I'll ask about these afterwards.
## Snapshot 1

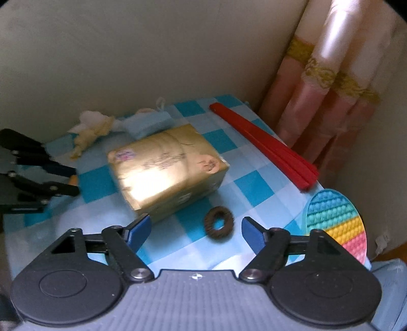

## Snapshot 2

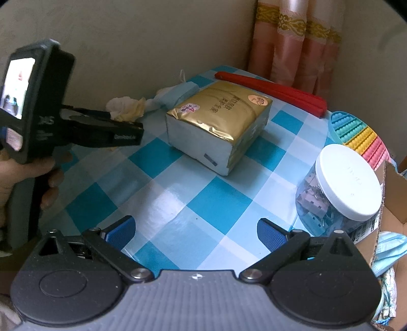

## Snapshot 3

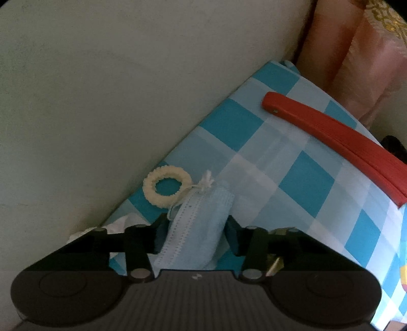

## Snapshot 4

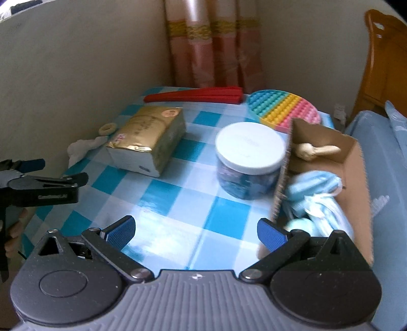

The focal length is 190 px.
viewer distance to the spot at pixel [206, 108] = 0.452 m
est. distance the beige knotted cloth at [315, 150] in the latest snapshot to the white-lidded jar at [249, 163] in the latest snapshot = 0.151 m
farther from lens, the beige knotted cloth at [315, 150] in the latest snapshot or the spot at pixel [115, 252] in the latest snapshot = the beige knotted cloth at [315, 150] in the latest snapshot
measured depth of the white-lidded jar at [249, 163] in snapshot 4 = 0.228 m
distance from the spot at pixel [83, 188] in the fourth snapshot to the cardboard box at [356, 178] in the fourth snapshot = 0.478 m
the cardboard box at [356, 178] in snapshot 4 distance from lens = 0.220 m
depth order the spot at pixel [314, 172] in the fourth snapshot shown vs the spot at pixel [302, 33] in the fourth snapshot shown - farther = the spot at pixel [302, 33] in the fourth snapshot shown
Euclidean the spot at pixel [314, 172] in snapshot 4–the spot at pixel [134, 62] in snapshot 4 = 0.533 m
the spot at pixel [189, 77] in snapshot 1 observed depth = 0.366 m
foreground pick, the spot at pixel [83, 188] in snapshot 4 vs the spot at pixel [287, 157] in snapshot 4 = the spot at pixel [287, 157] in snapshot 4
